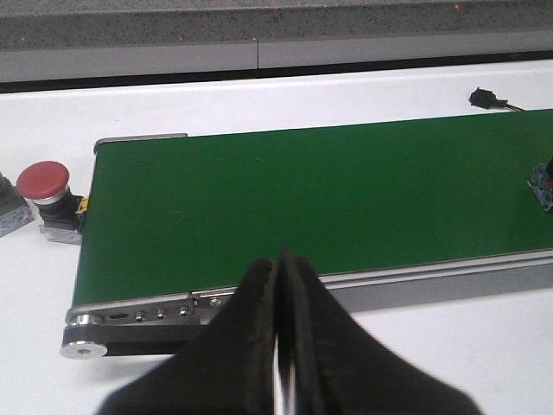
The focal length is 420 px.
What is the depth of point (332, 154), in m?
0.37
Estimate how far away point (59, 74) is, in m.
0.51
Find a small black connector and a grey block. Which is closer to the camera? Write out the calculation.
Small black connector: at (484, 98), depth ≈ 51.7 cm
Grey block: at (9, 203), depth ≈ 36.8 cm
Comparison: 36.8 < 51.7
Closer to the camera: grey block
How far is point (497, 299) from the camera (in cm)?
36.5
